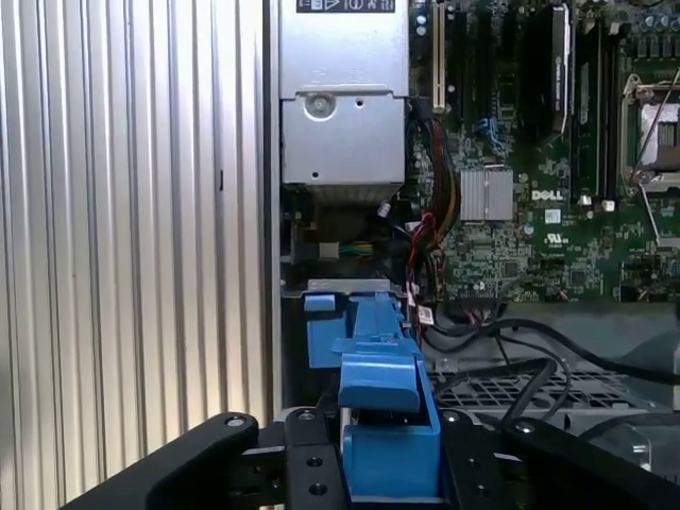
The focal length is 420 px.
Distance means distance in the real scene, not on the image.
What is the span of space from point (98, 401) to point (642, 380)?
1.469ft

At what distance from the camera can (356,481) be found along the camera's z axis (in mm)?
100

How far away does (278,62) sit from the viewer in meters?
0.209

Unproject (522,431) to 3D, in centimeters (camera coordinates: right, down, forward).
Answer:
(4.5, 4.2, 10.3)

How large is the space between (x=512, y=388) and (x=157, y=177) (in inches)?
13.60

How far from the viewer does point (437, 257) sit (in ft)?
1.182

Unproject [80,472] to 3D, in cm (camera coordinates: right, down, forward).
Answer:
(-23.3, 19.1, 37.4)

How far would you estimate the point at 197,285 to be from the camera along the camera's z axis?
374 mm

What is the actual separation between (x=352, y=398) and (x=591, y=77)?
36.0 cm

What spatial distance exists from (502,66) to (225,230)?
0.275 m

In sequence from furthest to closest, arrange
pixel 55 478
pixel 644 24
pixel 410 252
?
1. pixel 55 478
2. pixel 644 24
3. pixel 410 252

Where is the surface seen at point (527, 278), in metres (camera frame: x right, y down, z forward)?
(0.160, 0.016, 0.356)

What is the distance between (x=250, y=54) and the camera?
37.1 centimetres

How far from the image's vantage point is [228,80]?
37.1 centimetres

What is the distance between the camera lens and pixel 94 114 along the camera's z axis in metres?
0.368

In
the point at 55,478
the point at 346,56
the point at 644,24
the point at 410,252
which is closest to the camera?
the point at 346,56

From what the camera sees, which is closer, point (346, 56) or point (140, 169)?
point (346, 56)

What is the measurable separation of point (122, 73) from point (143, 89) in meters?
0.024

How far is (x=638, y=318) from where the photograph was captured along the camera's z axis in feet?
1.225

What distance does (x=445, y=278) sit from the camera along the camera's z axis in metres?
0.361

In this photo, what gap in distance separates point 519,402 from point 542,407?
0.018 metres

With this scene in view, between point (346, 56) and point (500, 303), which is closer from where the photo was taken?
point (346, 56)
